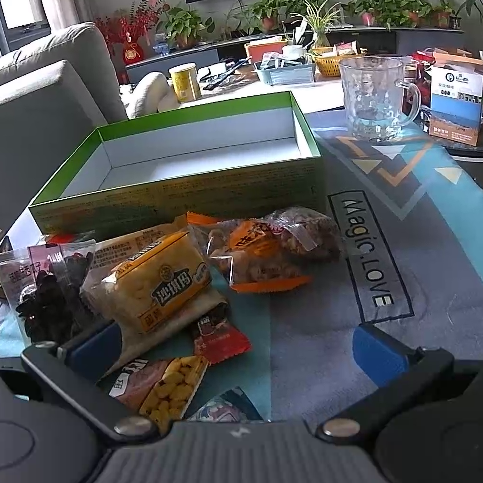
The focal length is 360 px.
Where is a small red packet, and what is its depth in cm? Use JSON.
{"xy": [219, 340], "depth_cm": 21.6}
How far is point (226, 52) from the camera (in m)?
2.269
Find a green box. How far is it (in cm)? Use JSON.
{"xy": [262, 172], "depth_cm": 27.4}
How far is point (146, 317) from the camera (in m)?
0.217
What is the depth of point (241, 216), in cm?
30.0
